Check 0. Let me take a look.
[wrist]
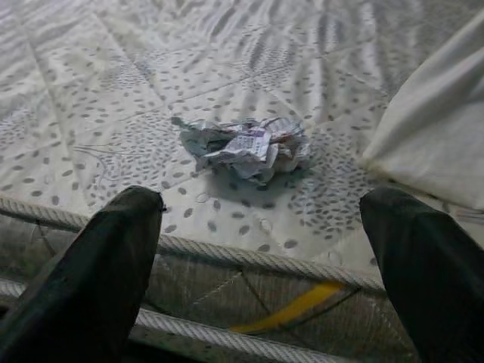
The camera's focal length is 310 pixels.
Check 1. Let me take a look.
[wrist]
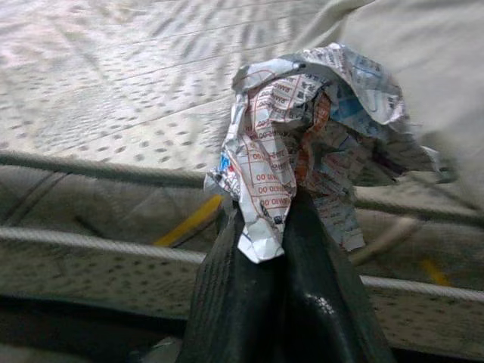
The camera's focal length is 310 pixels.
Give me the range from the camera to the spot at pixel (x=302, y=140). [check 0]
225 mm
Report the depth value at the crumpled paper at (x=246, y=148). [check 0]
211 mm
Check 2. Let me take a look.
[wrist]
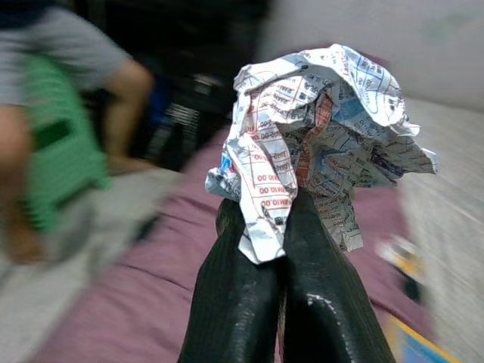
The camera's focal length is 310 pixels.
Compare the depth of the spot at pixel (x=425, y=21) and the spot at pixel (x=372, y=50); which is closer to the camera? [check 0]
The spot at pixel (x=372, y=50)
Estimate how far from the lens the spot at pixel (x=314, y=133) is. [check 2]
102 mm
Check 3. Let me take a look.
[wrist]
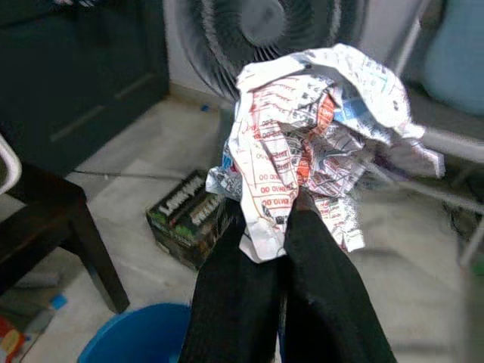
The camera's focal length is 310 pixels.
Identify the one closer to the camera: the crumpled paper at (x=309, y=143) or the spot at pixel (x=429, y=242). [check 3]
The crumpled paper at (x=309, y=143)
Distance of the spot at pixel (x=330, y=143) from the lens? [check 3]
94 mm
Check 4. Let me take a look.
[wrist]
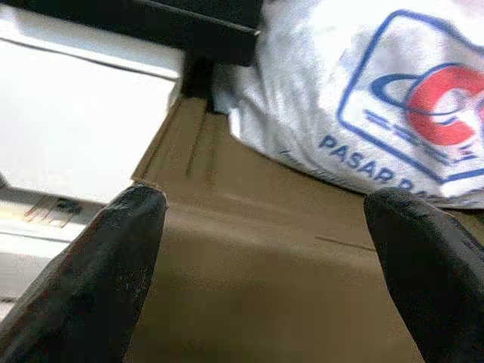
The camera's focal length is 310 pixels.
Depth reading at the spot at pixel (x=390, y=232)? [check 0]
85 mm
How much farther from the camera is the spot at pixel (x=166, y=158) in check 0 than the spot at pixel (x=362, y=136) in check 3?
168 mm
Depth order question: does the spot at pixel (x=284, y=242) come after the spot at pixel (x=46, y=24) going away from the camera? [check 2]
No
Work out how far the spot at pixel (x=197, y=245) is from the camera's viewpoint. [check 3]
775 mm
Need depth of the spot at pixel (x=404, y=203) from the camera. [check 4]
84 mm
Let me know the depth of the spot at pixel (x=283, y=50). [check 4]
262 mm
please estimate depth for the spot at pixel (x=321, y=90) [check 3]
84 mm
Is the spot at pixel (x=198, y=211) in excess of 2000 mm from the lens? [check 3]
No
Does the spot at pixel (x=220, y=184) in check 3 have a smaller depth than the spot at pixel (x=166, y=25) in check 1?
Yes
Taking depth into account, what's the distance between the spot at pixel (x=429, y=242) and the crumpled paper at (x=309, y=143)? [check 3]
1087 mm
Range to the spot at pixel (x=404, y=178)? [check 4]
261 mm
